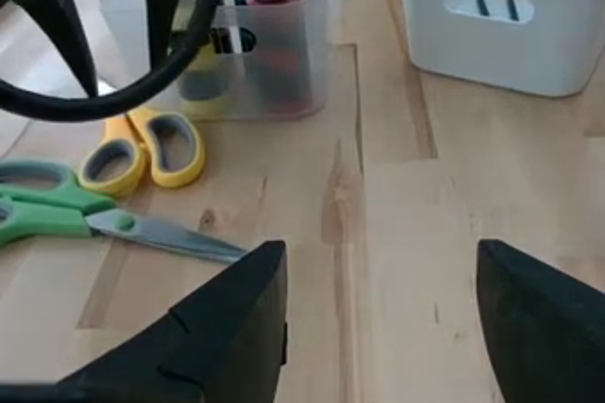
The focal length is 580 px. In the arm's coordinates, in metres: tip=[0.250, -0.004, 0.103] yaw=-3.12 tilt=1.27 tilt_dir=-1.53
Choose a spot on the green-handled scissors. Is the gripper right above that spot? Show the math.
Green-handled scissors: at (41, 205)
Going straight down, the gripper lands: below the image
Error right in the image ≈ -0.177 m
Error up in the image ≈ 0.156 m
Image right, in the arm's axes = (cos(yaw), sin(yaw)) = (cos(-3.12), sin(-3.12)) = (-1.000, -0.022)
Image up, in the arm's axes = (-sin(yaw), cos(yaw)) = (0.022, -1.000)
Move = error right · image right + error up · image up = -0.177 · (-1.000, -0.022) + 0.156 · (0.022, -1.000) = (0.180, -0.152) m
Goal = tip + move = (0.250, -0.004) + (0.180, -0.152) = (0.430, -0.156) m
Length of the move = √(0.180² + (-0.152)²) = 0.236 m
Lined up (within 0.02 m)? 0.236 ≥ 0.02, so no
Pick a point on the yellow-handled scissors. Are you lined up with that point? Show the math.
Yellow-handled scissors: at (152, 150)
Going straight down, the gripper lands: below the image
Error right in the image ≈ -0.128 m
Error up in the image ≈ 0.204 m
Image right, in the arm's axes = (cos(yaw), sin(yaw)) = (cos(-3.12), sin(-3.12)) = (-1.000, -0.022)
Image up, in the arm's axes = (-sin(yaw), cos(yaw)) = (0.022, -1.000)
Move = error right · image right + error up · image up = -0.128 · (-1.000, -0.022) + 0.204 · (0.022, -1.000) = (0.132, -0.201) m
Goal = tip + move = (0.250, -0.004) + (0.132, -0.201) = (0.382, -0.205) m
Length of the move = √(0.132² + (-0.201)²) = 0.240 m
Lined up (within 0.02 m)? 0.240 ≥ 0.02, so no
